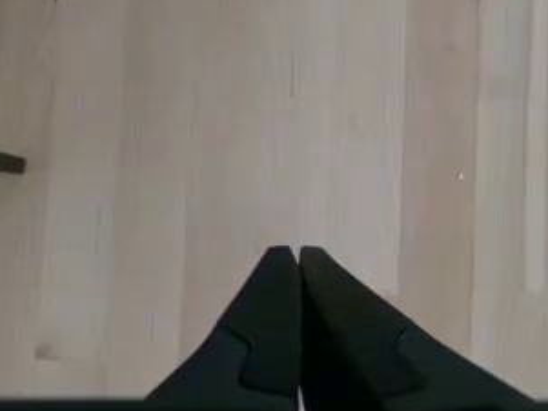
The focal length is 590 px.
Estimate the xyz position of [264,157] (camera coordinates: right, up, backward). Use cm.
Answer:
(-0.7, 3.3, -38.9)

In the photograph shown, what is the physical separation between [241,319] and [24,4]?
1.265 ft

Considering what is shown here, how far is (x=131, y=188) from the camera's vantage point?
0.386 m

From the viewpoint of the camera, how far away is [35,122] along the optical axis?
384 millimetres

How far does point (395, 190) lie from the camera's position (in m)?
0.392

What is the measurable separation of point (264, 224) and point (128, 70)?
139 mm

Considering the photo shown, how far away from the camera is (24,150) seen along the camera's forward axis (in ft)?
1.259

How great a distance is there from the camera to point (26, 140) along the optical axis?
15.10 inches

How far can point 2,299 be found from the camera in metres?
0.382

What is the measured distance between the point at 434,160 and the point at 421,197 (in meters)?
0.026

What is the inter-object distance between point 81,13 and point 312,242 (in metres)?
0.221

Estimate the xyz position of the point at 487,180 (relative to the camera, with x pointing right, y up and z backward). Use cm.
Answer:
(13.9, 1.7, -39.5)

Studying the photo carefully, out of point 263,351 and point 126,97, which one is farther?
point 126,97

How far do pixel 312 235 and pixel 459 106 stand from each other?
0.427 feet

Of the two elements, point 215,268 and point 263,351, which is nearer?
point 263,351

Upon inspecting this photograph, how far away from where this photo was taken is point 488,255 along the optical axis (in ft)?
1.294

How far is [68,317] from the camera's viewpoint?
15.08 inches

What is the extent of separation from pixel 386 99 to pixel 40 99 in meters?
0.233

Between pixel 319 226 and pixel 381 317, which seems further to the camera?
pixel 319 226

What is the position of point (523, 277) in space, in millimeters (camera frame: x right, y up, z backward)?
(160, -46, -395)

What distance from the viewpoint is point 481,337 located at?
0.393m
